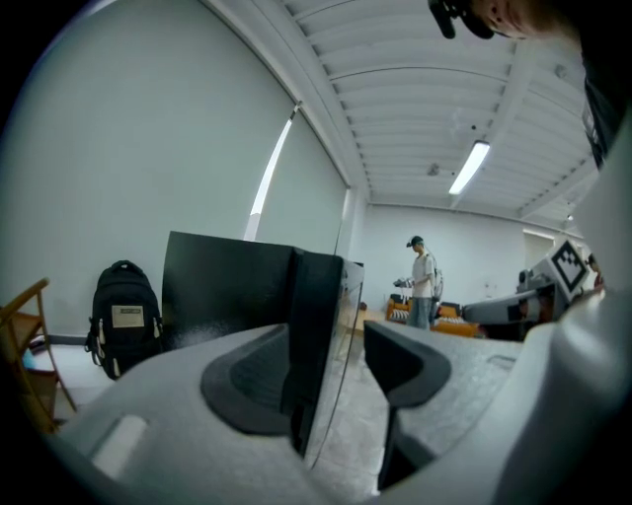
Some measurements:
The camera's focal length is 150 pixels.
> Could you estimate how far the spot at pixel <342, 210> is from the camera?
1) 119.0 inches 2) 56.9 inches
1
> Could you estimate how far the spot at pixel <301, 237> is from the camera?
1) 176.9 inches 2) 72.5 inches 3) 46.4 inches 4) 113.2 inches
2
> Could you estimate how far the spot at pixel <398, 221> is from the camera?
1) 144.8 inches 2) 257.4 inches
1
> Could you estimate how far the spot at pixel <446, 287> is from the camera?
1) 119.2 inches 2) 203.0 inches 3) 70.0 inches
1
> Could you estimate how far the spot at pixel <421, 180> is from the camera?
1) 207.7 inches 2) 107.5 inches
2
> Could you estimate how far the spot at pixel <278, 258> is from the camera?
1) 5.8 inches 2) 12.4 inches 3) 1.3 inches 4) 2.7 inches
1
